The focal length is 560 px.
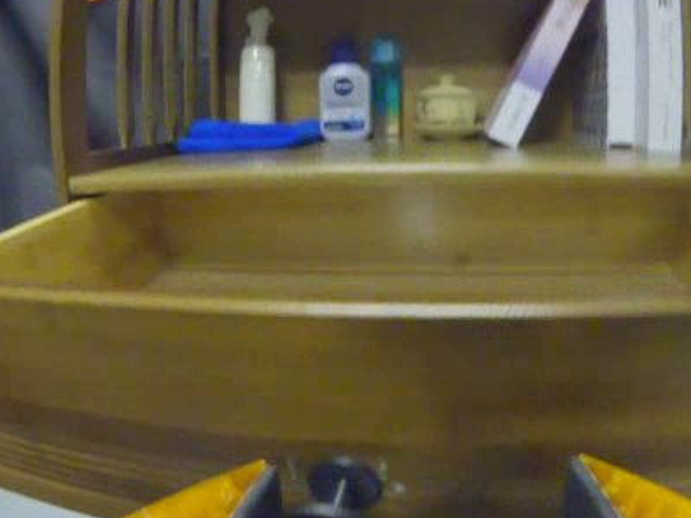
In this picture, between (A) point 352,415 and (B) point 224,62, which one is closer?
(A) point 352,415

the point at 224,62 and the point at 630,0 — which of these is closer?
the point at 630,0

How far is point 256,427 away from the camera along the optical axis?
159 mm

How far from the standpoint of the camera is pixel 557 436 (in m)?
0.142

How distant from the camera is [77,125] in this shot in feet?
1.314

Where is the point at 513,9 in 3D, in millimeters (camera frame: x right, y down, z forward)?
(196, -354, 608)

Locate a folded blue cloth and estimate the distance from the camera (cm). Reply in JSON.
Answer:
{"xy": [249, 132], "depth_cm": 57.5}

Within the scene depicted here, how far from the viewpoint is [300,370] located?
149mm

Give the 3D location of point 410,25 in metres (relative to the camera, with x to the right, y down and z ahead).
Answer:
(0.071, -0.331, 0.638)

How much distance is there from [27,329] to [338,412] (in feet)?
0.355

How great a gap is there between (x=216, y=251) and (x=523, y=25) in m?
0.475

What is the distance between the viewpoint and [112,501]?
7.30 inches

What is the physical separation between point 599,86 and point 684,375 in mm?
477

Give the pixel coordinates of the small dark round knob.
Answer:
(343, 482)

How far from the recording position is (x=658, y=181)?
32.0 centimetres

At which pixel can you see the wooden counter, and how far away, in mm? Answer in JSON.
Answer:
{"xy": [417, 170], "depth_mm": 356}

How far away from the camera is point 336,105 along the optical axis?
641 mm

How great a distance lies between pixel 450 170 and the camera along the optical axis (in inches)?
13.94

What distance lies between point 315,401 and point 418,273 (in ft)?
1.007
